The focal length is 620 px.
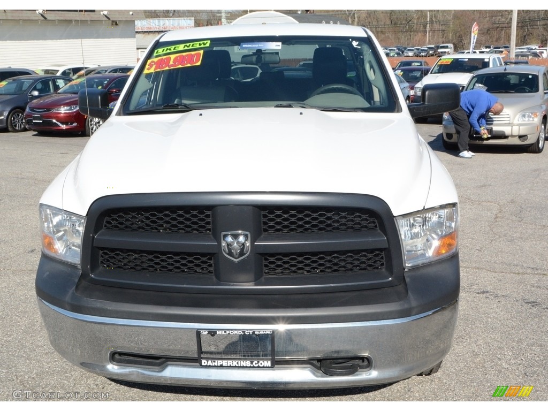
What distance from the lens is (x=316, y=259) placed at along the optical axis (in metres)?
2.75

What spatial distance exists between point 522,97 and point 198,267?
11.4 metres

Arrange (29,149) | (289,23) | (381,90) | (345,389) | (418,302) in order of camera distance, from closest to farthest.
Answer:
(418,302)
(345,389)
(381,90)
(289,23)
(29,149)

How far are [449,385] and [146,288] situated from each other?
177 centimetres

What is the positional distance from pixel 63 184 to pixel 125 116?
1025mm

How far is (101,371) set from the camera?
2.79 meters

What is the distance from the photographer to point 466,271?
17.4ft

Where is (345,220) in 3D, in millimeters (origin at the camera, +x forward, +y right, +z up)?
(2715, 315, -65)

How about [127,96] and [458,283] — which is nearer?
[458,283]

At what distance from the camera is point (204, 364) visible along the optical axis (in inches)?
105

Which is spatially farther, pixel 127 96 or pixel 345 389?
pixel 127 96

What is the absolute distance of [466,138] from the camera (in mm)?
11695

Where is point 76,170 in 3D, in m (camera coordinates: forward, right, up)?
(3.15, -1.01, 0.18)

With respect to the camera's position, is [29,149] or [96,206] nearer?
[96,206]

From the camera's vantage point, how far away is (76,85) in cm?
1689

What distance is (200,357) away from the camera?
8.75ft

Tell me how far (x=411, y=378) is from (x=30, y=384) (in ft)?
6.99

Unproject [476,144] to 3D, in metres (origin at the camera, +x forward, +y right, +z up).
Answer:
(12.88, 4.22, 1.27)

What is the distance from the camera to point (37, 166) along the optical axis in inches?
431

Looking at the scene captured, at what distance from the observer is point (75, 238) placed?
288 cm

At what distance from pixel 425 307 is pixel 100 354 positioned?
1.45 meters

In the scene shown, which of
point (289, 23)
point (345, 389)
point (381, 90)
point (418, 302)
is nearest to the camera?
point (418, 302)

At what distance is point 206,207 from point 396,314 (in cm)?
93
